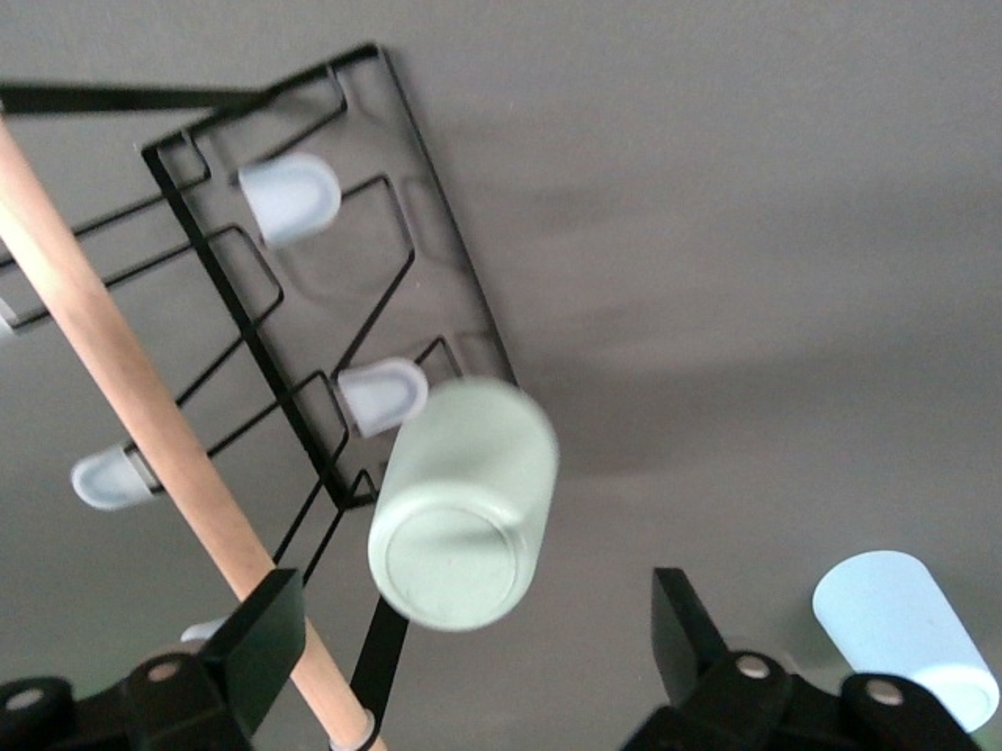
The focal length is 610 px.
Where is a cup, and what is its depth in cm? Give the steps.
Pixel: (472, 473)
Edge pixels: (383, 484), (544, 524)
Span in the image = √((544 − 383)² + (524 − 484)²) = 166 px
Real span ≈ 6.6 cm
Distance from the camera = focal length × real span ÷ span in the image = 610 × 6.6 ÷ 166 = 24.3 cm
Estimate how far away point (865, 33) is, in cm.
27.0
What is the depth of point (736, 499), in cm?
37.2
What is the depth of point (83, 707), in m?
0.103
